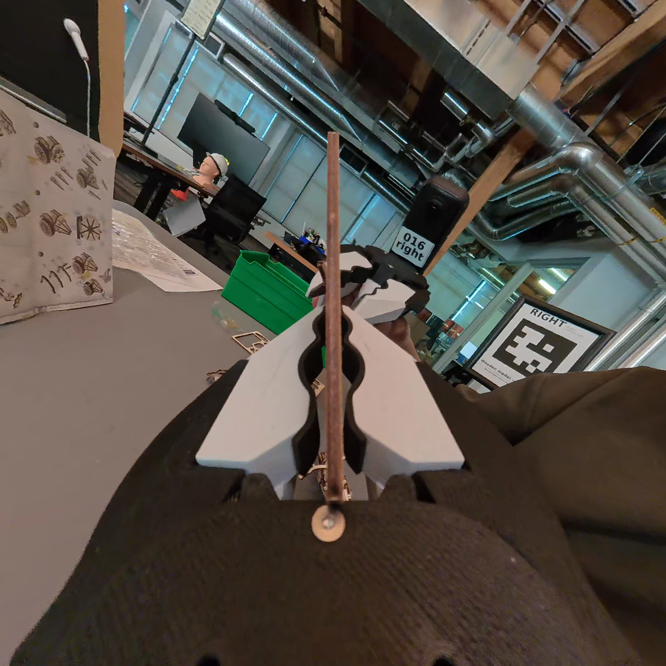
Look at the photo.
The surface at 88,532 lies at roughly 0.154m from the camera.
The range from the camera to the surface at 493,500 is 0.058m.
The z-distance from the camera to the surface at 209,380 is 0.328m.
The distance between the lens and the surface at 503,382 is 0.852m.
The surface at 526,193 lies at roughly 2.667m from the camera.
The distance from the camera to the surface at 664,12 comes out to 1.597m.
